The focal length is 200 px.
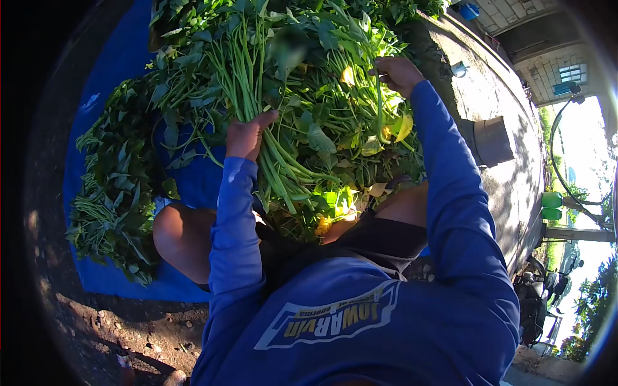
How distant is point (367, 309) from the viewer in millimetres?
234

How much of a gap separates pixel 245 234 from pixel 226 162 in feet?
0.414

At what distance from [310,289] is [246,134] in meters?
0.280

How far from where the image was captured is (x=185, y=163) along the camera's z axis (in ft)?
2.049

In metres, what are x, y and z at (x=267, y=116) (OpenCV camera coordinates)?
(-0.108, -0.149, 0.326)

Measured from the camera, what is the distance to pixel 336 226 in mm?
717

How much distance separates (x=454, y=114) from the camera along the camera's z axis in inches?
29.77

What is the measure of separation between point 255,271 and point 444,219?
1.126 feet

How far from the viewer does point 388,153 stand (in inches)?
29.11

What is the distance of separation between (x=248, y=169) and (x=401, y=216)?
1.252 ft

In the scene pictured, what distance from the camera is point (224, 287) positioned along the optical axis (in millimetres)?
284

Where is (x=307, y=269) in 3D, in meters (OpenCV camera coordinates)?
(-0.036, 0.129, 0.347)

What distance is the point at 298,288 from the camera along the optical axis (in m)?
0.305

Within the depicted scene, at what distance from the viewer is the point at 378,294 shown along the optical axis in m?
0.271

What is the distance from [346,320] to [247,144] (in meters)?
0.306

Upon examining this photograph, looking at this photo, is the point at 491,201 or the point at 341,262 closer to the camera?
the point at 341,262

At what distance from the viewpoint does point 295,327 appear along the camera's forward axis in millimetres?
235

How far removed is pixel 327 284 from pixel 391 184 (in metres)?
0.629

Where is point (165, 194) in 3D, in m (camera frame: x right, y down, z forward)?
(-0.660, -0.019, 0.611)
